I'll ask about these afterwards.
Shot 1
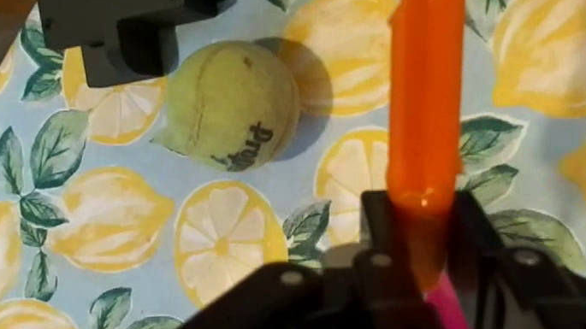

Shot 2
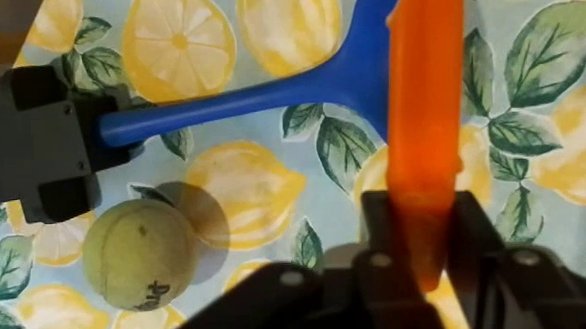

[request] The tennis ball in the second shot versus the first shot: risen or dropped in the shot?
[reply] dropped
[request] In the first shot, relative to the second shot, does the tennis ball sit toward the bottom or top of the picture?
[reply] top
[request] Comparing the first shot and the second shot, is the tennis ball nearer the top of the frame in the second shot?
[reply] no
